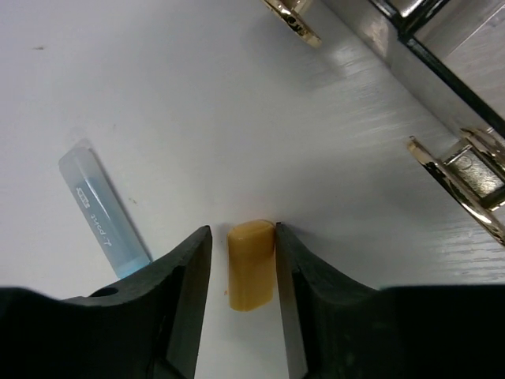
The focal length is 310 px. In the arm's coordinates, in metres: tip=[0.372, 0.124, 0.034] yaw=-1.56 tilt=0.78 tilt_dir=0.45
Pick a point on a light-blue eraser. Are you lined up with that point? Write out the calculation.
Light-blue eraser: at (102, 209)
Spot straight below the gripper: (243, 232)
Offset right in the image ≈ -0.088 m
Offset up in the image ≈ 0.005 m
Image right, in the arm's axes = (cos(yaw), sin(yaw)) = (cos(-1.56), sin(-1.56)) = (0.011, -1.000)
Image up, in the arm's axes = (-sin(yaw), cos(yaw)) = (1.000, 0.011)
Move = offset right × image right + offset up × image up = -0.088 × (0.011, -1.000) + 0.005 × (1.000, 0.011) = (0.004, 0.088) m
Goal = tip + move = (0.372, 0.124) + (0.004, 0.088) = (0.376, 0.212) m
Distance to move = √(0.004² + 0.088²) = 0.088 m
Lined up (within 0.02 m)? 0.088 ≥ 0.02, so no
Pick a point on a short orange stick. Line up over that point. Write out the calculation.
Short orange stick: at (251, 268)
Spot straight below the gripper: (243, 232)
Offset right in the image ≈ 0.007 m
Offset up in the image ≈ -0.014 m
Image right, in the arm's axes = (cos(yaw), sin(yaw)) = (cos(-1.56), sin(-1.56)) = (0.011, -1.000)
Image up, in the arm's axes = (-sin(yaw), cos(yaw)) = (1.000, 0.011)
Move = offset right × image right + offset up × image up = 0.007 × (0.011, -1.000) + (-0.014) × (1.000, 0.011) = (-0.014, -0.007) m
Goal = tip + move = (0.372, 0.124) + (-0.014, -0.007) = (0.358, 0.117) m
Distance to move = √((-0.014)² + (-0.007)²) = 0.016 m
Lined up to begin with (within 0.02 m)? 0.016 < 0.02, so yes
